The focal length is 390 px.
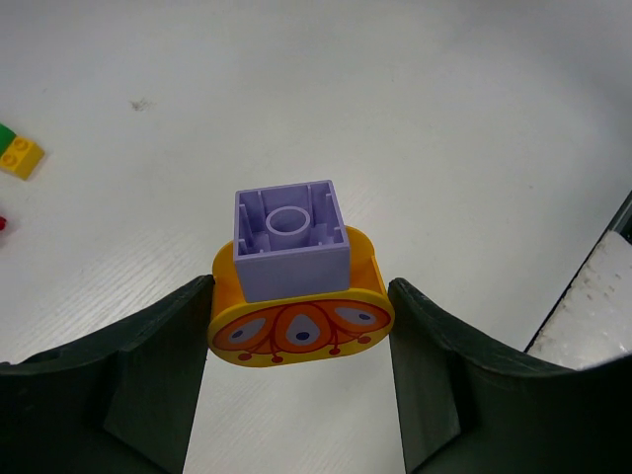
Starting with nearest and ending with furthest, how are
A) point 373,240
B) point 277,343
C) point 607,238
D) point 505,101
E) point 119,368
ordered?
point 119,368 < point 277,343 < point 373,240 < point 607,238 < point 505,101

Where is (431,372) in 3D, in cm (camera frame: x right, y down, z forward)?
(2.8, 3.0, 8.9)

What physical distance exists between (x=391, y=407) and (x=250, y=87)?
1.123 ft

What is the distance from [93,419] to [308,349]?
0.07 metres

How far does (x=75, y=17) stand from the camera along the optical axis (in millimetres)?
394

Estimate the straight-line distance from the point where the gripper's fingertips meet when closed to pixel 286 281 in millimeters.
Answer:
43

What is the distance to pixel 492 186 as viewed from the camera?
1.369 feet

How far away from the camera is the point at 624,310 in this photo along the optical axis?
39.8 centimetres

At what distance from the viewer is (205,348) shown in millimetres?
134

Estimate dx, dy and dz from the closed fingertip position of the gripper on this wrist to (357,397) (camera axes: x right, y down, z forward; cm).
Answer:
(4.5, 11.7, 18.6)

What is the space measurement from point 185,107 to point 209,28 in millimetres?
103

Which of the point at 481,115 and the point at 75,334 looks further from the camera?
the point at 481,115

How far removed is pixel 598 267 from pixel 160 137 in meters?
0.47

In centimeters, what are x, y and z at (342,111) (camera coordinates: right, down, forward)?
(3.2, -14.2, 41.3)

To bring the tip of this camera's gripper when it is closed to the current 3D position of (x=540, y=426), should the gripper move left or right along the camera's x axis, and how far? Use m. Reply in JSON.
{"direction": "right", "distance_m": 0.037}

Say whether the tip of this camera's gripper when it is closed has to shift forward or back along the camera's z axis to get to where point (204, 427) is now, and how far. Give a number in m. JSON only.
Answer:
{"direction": "forward", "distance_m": 0.160}

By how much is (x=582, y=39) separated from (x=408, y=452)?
1.994ft

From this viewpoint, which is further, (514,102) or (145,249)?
(514,102)

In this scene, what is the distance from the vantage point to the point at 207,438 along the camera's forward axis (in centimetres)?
30.8

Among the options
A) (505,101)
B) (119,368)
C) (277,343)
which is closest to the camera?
(119,368)

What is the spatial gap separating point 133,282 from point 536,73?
0.52 meters

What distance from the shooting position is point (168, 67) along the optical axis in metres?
0.40

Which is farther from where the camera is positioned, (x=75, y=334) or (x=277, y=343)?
(x=75, y=334)

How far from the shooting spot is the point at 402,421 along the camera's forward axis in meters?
0.12

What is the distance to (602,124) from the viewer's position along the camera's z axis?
468 millimetres

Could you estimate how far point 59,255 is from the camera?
0.33m

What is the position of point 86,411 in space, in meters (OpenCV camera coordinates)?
(-0.039, 0.029, 0.065)
